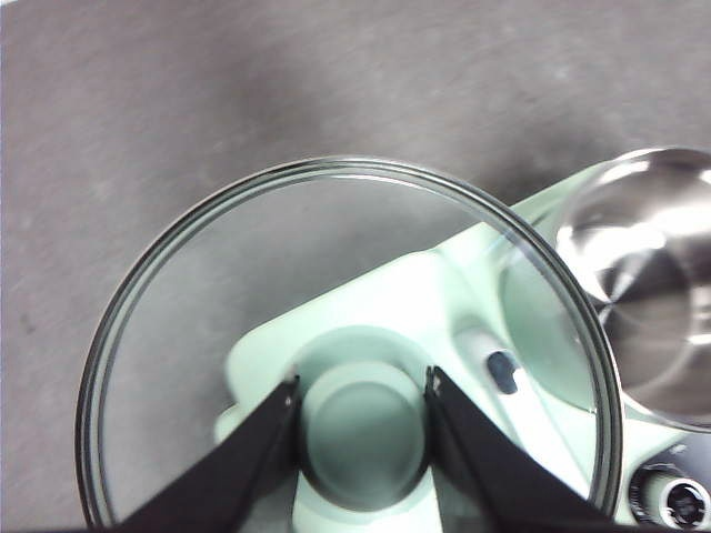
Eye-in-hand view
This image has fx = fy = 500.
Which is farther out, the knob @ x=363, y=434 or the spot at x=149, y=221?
The spot at x=149, y=221
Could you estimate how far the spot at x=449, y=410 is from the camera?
About 9.8 cm
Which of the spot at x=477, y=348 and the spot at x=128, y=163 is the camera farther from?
The spot at x=128, y=163
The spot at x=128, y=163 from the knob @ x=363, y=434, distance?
About 39.0 cm
